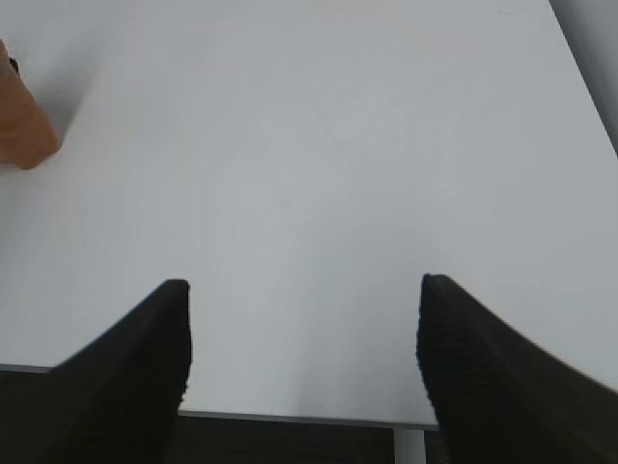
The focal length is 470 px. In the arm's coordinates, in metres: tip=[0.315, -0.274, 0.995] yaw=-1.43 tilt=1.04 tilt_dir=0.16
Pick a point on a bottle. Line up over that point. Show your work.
Bottle: pixel (29, 140)
Going straight down, the gripper lands at: (310, 458)
Error right in the picture ≈ -0.233 m
Error up in the picture ≈ 0.238 m
Picture right, in the arm's axes = (cos(yaw), sin(yaw)) = (cos(-1.43), sin(-1.43)) = (0.140, -0.990)
Picture up, in the arm's axes = (-sin(yaw), cos(yaw)) = (0.990, 0.140)
Move = error right · picture right + error up · picture up = -0.233 · (0.140, -0.990) + 0.238 · (0.990, 0.140) = (0.203, 0.264) m
Goal = tip + move = (0.315, -0.274) + (0.203, 0.264) = (0.518, -0.010) m
Length of the move = √(0.203² + 0.264²) = 0.333 m
Lined up before the move (within 0.02 m)? 0.333 ≥ 0.02, so no
